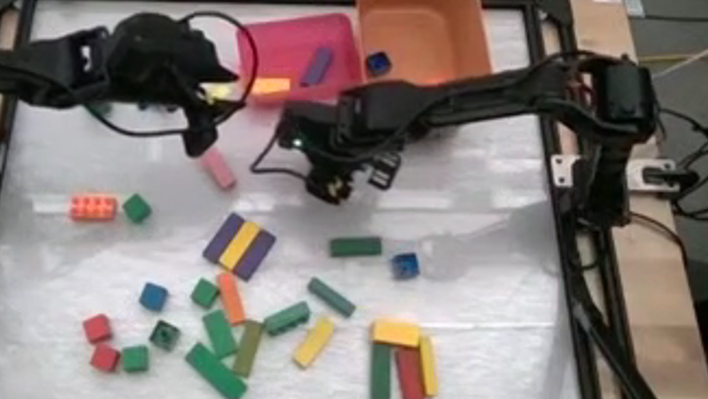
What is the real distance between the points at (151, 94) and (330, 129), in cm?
21.9
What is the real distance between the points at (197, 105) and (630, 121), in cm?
48.2
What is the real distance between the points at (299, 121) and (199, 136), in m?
0.121
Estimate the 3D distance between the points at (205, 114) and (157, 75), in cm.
7.5
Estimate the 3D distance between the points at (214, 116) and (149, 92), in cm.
8.4
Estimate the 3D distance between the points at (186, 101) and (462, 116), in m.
0.334
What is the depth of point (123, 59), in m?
0.768
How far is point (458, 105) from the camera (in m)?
0.742
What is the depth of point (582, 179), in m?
0.916
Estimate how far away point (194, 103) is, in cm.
87.0
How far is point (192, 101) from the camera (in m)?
0.879
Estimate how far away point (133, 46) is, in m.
0.749
